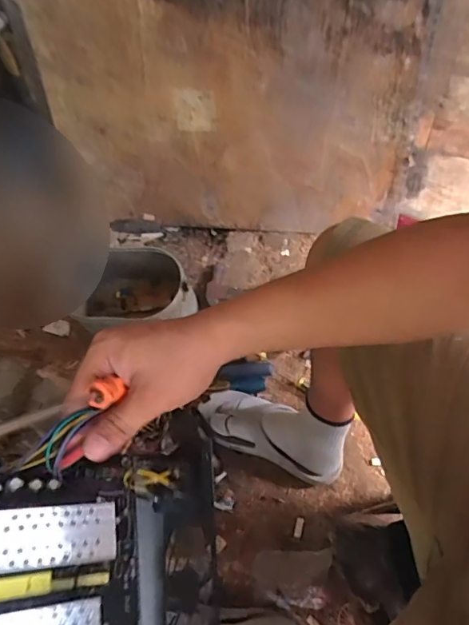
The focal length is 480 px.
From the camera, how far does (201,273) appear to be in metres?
1.029

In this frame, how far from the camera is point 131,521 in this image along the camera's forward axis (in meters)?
0.352

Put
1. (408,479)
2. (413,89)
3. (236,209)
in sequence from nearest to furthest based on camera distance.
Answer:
(408,479), (413,89), (236,209)

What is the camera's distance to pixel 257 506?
838mm

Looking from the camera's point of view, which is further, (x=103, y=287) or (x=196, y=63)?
(x=103, y=287)

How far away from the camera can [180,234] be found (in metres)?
1.143

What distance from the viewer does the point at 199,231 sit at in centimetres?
113.7

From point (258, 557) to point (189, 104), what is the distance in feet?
2.766

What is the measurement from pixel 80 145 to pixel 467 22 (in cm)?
76.2

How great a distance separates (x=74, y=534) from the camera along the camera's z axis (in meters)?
0.296

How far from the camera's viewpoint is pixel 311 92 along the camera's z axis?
2.899ft

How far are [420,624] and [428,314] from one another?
0.263m

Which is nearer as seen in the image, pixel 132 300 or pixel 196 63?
pixel 196 63

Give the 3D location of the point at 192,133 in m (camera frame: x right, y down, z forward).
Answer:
(-0.084, -0.364, 0.971)

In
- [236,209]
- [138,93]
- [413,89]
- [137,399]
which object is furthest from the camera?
[236,209]

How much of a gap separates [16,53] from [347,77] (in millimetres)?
720

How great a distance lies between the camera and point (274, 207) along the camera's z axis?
1.041 metres

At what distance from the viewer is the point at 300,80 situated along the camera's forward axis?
87.4 centimetres

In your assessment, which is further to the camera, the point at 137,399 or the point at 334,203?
the point at 334,203

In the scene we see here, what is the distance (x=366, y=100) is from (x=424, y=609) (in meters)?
0.802

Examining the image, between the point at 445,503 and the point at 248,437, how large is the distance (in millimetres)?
459

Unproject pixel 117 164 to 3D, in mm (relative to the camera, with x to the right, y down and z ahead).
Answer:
(-252, -321, 1041)

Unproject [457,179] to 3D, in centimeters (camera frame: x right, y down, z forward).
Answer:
(43.7, -26.1, 92.1)
